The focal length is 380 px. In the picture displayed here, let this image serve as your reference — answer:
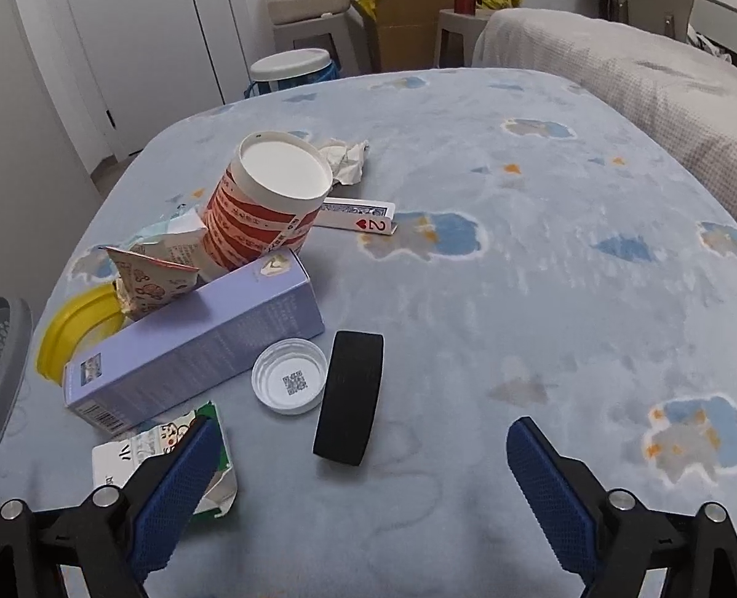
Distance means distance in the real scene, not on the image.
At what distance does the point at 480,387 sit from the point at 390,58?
1478mm

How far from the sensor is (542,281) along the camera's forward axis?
21.9 cm

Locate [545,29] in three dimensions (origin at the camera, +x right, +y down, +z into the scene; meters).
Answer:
(0.361, -0.556, 0.563)

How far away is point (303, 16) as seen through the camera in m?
1.132

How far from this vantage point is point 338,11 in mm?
1143

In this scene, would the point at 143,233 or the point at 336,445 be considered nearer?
the point at 336,445

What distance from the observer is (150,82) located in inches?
55.63

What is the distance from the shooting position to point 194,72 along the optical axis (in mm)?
1442

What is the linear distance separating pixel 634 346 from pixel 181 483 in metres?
0.227

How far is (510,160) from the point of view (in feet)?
1.038

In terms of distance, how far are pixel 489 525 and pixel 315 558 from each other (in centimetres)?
7.6

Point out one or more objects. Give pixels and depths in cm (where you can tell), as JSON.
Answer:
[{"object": "small green-and-white carton", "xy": [143, 449]}, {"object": "beige bed", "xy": [703, 108]}, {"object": "purple box", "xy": [199, 348], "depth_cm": 17.2}, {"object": "playing card", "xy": [358, 216], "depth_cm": 26.0}, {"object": "red paper cup", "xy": [266, 206], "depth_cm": 17.2}, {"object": "black ring", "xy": [350, 397]}]

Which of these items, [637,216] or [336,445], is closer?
[336,445]

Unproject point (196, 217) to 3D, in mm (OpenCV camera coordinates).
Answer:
(-97, -47, 195)

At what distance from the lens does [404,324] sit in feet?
0.688

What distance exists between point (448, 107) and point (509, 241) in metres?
0.252

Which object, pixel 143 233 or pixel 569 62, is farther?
pixel 569 62

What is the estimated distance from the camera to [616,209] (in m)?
0.261
